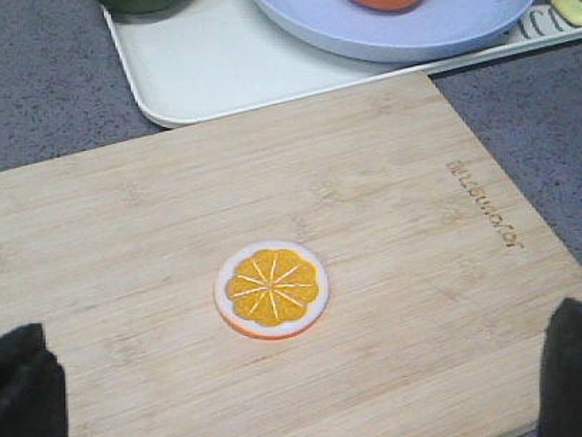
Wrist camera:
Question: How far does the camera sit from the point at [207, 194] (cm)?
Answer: 39 cm or so.

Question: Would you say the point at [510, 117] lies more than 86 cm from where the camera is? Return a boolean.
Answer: False

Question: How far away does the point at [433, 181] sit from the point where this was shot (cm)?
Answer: I'd say 40 cm.

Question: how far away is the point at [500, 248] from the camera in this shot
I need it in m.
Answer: I'd say 0.37 m.

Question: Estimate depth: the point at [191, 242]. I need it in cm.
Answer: Its depth is about 37 cm.

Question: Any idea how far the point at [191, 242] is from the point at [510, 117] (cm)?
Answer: I get 22 cm.

